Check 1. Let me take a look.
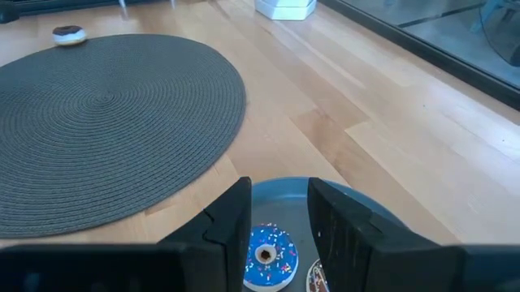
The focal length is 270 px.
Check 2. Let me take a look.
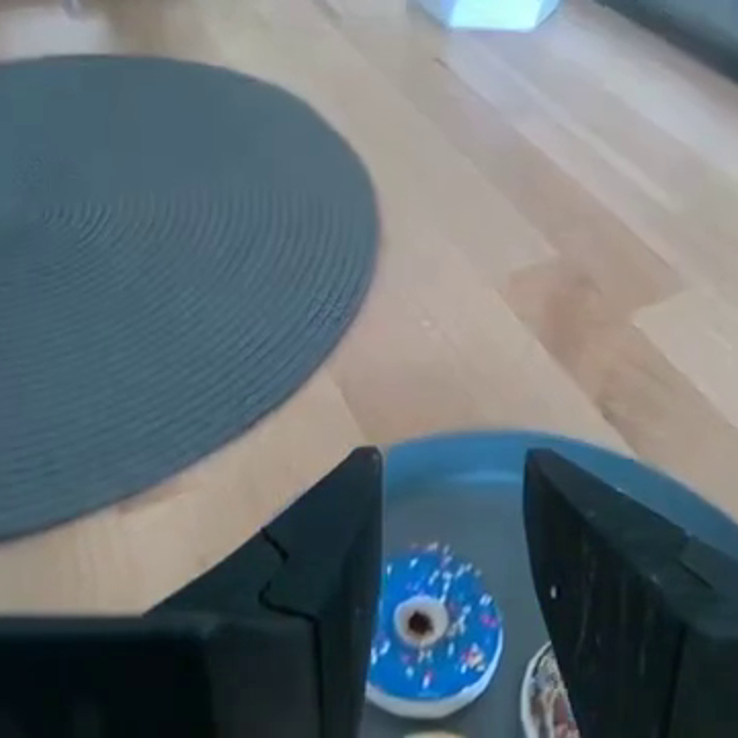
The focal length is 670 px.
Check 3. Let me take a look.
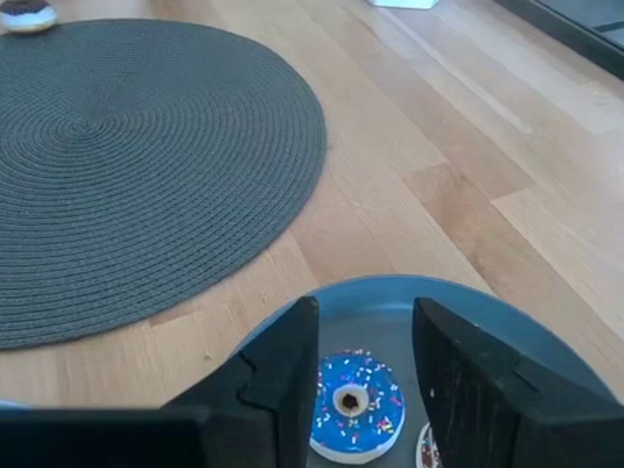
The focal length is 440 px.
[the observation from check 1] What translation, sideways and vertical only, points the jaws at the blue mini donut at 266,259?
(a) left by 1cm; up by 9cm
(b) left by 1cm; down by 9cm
(b)
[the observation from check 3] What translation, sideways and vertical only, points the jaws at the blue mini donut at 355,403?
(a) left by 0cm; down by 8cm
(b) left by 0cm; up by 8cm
(a)
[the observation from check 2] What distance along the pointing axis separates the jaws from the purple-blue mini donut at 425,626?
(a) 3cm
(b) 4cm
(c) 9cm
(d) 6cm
(d)
